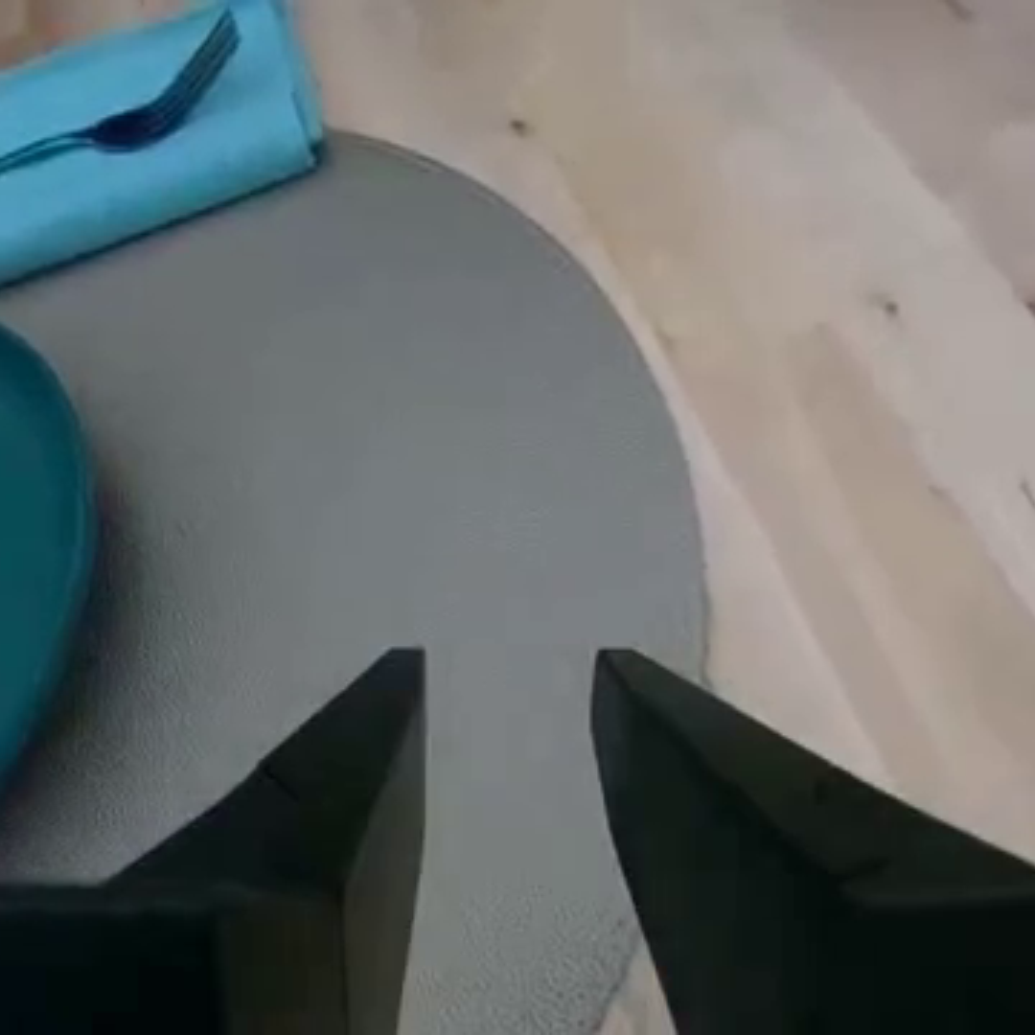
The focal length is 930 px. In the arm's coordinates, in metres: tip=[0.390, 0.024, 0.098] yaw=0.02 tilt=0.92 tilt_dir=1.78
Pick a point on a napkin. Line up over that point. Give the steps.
Napkin: at (64, 205)
Spot straight below the gripper: (580, 857)
Offset right in the image ≈ -0.154 m
Offset up in the image ≈ 0.214 m
Image right, in the arm's axes = (cos(yaw), sin(yaw)) = (cos(0.02), sin(0.02)) = (1.000, 0.020)
Image up, in the arm's axes = (-sin(yaw), cos(yaw)) = (-0.020, 1.000)
Move = offset right * image right + offset up * image up = -0.154 * (1.000, 0.020) + 0.214 * (-0.020, 1.000) = (-0.158, 0.211) m
Goal = tip + move = (0.390, 0.024) + (-0.158, 0.211) = (0.232, 0.235) m
Length of the move = sqrt((-0.158)^2 + 0.211^2) = 0.264 m
Lined up before the move (within 0.02 m)? 0.264 >= 0.02, so no
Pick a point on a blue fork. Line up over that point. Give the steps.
Blue fork: at (136, 127)
Spot straight below the gripper: (580, 857)
Offset right in the image ≈ -0.134 m
Offset up in the image ≈ 0.250 m
Image right, in the arm's axes = (cos(yaw), sin(yaw)) = (cos(0.02), sin(0.02)) = (1.000, 0.020)
Image up, in the arm's axes = (-sin(yaw), cos(yaw)) = (-0.020, 1.000)
Move = offset right * image right + offset up * image up = -0.134 * (1.000, 0.020) + 0.250 * (-0.020, 1.000) = (-0.139, 0.247) m
Goal = tip + move = (0.390, 0.024) + (-0.139, 0.247) = (0.251, 0.271) m
Length of the move = sqrt((-0.139)^2 + 0.247^2) = 0.283 m
Lined up before the move (within 0.02 m)? 0.283 >= 0.02, so no
